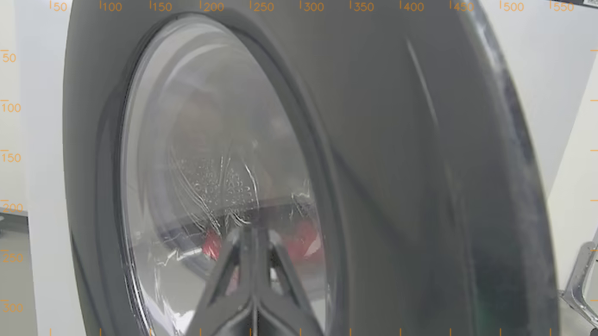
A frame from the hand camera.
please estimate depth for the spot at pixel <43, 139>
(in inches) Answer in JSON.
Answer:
{"result_in": 17.1}
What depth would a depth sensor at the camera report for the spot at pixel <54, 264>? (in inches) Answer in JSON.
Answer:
{"result_in": 18.7}
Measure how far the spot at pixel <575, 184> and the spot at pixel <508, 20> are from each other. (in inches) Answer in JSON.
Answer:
{"result_in": 32.5}
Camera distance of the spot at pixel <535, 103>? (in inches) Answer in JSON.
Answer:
{"result_in": 17.2}
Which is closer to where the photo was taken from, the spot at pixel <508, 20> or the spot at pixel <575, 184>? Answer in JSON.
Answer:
{"result": "spot at pixel <508, 20>"}
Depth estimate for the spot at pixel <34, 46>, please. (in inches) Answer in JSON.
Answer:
{"result_in": 16.2}
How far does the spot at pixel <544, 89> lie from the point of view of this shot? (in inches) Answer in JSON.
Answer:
{"result_in": 17.1}
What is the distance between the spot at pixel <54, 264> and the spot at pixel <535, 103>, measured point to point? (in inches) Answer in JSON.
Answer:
{"result_in": 21.8}
